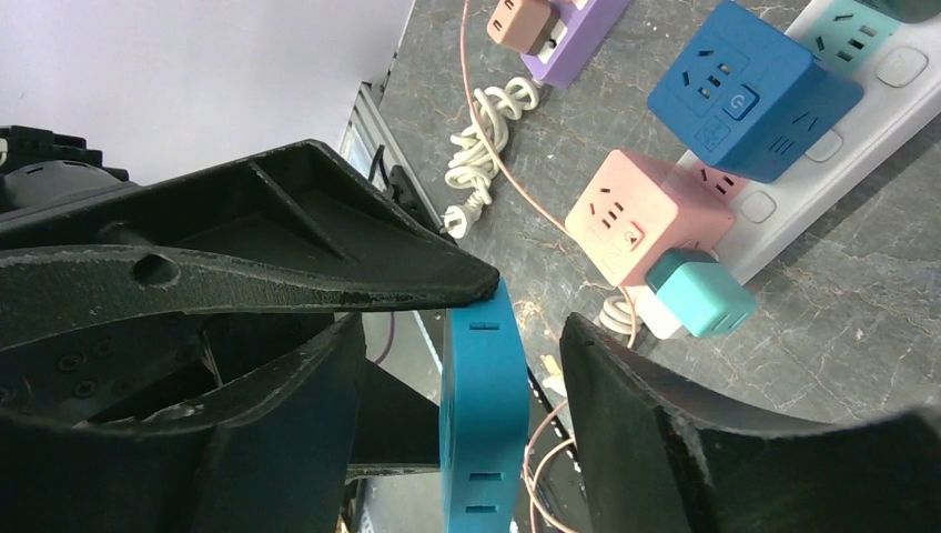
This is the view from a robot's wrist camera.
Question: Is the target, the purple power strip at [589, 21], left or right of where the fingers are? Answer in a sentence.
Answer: To reach the purple power strip at [589, 21], the hand has to go right.

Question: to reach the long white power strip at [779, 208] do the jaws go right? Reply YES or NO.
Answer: YES

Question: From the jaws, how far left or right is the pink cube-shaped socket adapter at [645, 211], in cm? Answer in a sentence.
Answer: The sideways correction needed to align the end effector with the pink cube-shaped socket adapter at [645, 211] is 10 cm right.

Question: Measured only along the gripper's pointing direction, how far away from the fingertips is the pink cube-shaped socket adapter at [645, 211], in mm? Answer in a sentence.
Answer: The along-axis distance from the fingertips to the pink cube-shaped socket adapter at [645, 211] works out to 105 mm.

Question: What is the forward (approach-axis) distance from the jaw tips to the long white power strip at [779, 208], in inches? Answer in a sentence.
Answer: The axial distance from the jaws to the long white power strip at [779, 208] is 4 in.

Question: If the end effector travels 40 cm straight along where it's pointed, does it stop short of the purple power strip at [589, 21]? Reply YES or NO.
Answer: NO

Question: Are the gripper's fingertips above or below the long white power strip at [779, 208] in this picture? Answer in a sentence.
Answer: In the picture, the gripper's fingertips are below the long white power strip at [779, 208].

